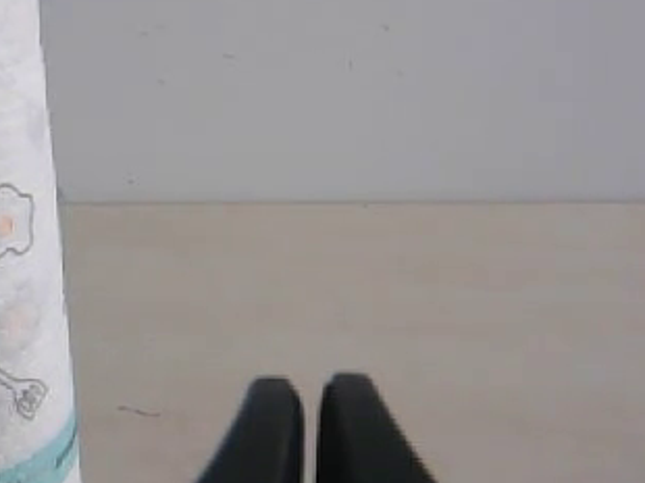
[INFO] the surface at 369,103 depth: 27in
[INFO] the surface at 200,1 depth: 26in
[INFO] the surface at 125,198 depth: 29in
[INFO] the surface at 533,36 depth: 26in
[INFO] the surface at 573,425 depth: 19in
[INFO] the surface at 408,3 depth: 26in
